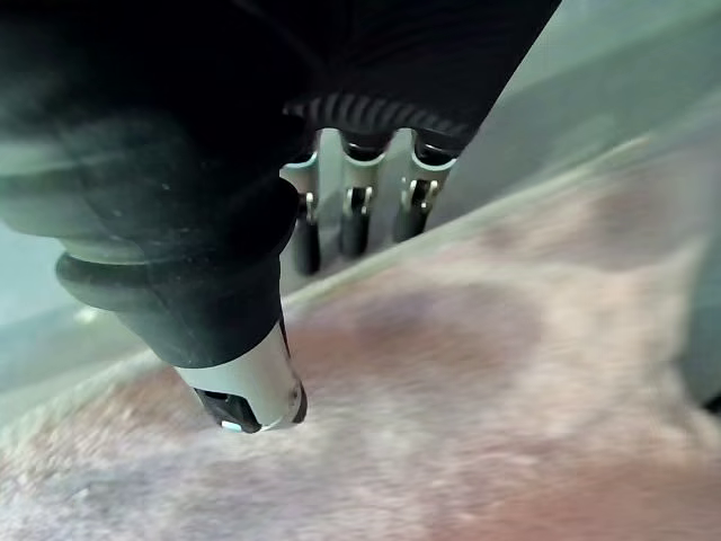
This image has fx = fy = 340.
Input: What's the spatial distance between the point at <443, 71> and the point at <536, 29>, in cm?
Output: My estimate is 1.9 centimetres.
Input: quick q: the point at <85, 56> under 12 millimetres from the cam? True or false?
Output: False.
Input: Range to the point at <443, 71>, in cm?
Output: Close to 6.2 centimetres.
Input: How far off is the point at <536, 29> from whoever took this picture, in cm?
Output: Its depth is about 6.2 centimetres.
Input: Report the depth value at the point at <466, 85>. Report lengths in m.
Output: Looks like 0.067 metres.
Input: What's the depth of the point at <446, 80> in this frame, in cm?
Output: The camera is 6.4 centimetres from the point at <446, 80>.
